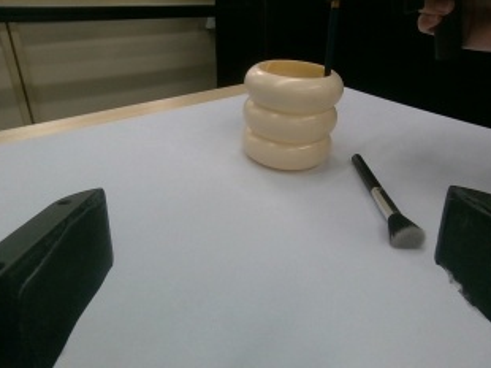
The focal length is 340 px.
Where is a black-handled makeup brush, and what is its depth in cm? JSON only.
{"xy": [406, 233], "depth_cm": 26.5}
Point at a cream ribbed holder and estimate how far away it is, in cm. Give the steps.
Pixel: (293, 94)
Endpoints: (245, 113), (337, 116)
Size in pixels = √((337 − 245)² + (116 − 113)²) = 92 px
True size ≈ 9.4 cm
Depth = focal length × true size ÷ size in pixels = 340 × 9.4 ÷ 92 = 34.7 cm
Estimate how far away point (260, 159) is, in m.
0.37
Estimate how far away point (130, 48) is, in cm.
157.7
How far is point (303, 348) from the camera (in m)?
0.19
